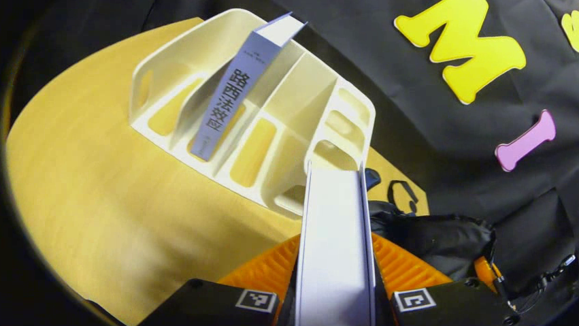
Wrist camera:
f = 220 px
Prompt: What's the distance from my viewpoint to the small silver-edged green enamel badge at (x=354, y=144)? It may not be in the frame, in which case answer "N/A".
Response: N/A

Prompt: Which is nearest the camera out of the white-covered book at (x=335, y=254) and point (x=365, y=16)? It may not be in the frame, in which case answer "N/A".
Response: Depth-wise, of the white-covered book at (x=335, y=254) and point (x=365, y=16), the nearer is the white-covered book at (x=335, y=254).

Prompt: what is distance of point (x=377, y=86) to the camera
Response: The depth of point (x=377, y=86) is 506 millimeters.

